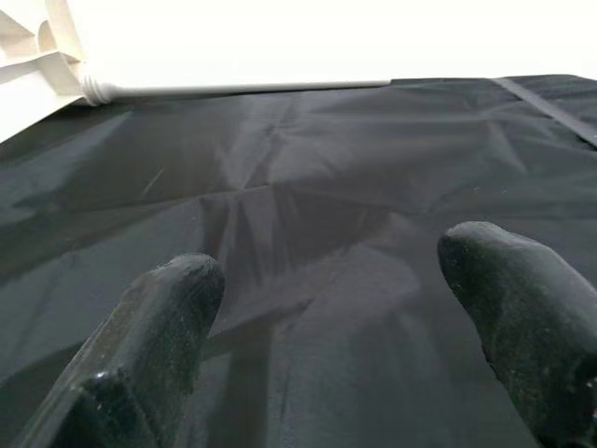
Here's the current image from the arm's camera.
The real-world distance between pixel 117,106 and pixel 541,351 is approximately 48.2 cm.
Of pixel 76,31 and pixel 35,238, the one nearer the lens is pixel 35,238.
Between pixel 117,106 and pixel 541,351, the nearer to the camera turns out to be pixel 541,351.
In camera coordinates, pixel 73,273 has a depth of 19.4 cm.
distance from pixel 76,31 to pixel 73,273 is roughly 36.6 cm
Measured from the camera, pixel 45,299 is 17.8 cm away.
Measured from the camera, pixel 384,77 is 46.7 cm away.
